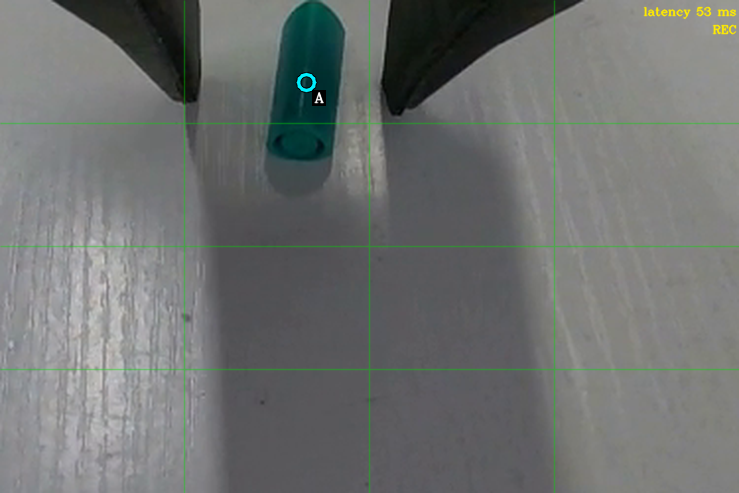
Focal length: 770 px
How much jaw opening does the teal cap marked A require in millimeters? 12 mm
